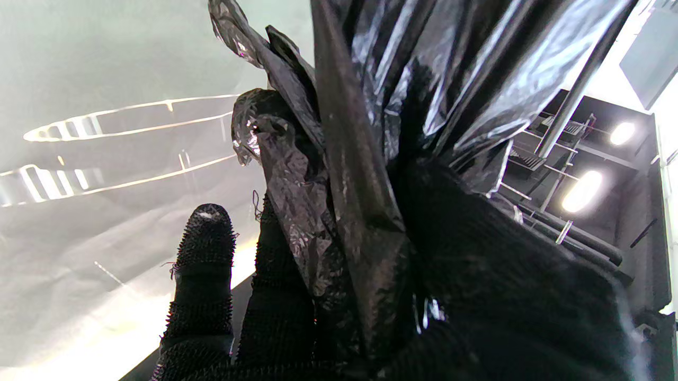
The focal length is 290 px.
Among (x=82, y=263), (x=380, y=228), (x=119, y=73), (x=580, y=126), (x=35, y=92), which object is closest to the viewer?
(x=380, y=228)

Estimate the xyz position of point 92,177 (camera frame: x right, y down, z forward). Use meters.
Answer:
(-0.368, -0.026, 0.442)

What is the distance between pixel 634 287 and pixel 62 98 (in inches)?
156.26

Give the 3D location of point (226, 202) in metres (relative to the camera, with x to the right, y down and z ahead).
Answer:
(-0.225, 0.019, 0.619)

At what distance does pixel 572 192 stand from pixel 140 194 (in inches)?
187.35

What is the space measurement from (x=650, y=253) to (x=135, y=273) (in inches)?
160.84

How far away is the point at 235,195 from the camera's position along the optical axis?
63.0 centimetres

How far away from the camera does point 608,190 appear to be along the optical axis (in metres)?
3.978

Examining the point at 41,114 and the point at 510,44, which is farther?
the point at 41,114

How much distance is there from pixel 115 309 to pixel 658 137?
6225mm

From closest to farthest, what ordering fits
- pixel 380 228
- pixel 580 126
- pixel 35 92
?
1. pixel 380 228
2. pixel 35 92
3. pixel 580 126

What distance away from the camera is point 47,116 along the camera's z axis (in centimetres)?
38.3

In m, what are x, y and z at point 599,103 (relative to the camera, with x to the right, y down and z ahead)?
(4.233, -1.432, 4.524)

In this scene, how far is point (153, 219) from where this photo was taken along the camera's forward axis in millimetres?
521

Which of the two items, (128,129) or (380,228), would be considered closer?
(380,228)

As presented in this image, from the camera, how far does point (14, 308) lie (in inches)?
16.72

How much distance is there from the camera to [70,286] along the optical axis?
464mm

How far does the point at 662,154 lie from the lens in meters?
3.735

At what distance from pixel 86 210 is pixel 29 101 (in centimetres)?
16.8

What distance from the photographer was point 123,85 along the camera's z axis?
42.7 centimetres

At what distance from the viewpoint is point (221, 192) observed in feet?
1.966

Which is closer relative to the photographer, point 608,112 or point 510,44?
point 510,44

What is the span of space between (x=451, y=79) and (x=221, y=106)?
1.759 ft
